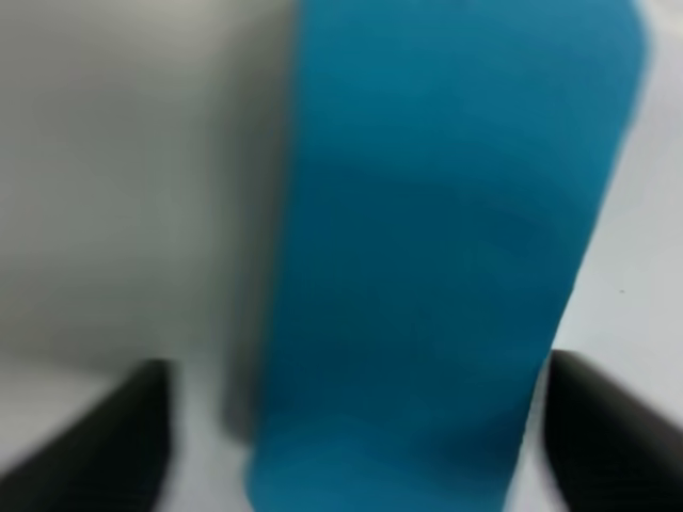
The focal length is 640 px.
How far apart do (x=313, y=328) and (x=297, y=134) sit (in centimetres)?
3.6

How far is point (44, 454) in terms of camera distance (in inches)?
3.32

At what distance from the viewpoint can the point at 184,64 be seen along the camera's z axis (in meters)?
0.117

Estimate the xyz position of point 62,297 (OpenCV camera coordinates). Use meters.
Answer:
(-0.054, 0.007, 0.127)

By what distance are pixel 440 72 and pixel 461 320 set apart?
4.4 centimetres

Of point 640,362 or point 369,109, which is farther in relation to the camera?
point 640,362

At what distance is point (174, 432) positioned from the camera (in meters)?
0.113

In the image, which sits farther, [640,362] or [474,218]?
[640,362]

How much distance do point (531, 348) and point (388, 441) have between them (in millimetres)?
32

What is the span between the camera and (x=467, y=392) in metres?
0.122

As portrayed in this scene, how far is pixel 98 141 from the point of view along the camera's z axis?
0.391ft

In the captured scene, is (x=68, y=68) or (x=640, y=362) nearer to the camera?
(x=68, y=68)

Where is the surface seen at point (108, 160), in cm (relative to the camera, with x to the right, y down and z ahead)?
(-4.3, -1.8, 12.0)

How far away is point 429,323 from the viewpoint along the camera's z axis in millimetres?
119

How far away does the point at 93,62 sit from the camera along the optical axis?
0.115 m

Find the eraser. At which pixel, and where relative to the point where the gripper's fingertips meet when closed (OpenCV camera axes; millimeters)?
[447,256], offset (15, -31, -4)

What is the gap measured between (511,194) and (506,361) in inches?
1.23

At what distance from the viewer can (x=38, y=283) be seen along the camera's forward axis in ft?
0.411
